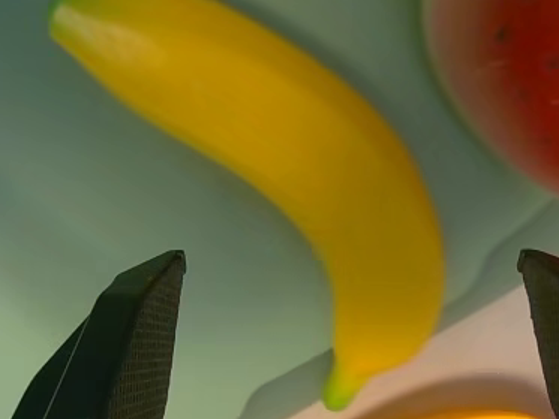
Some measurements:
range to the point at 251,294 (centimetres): 17.9
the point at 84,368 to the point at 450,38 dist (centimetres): 11.9
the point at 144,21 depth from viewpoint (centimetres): 13.0
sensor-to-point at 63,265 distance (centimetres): 15.7
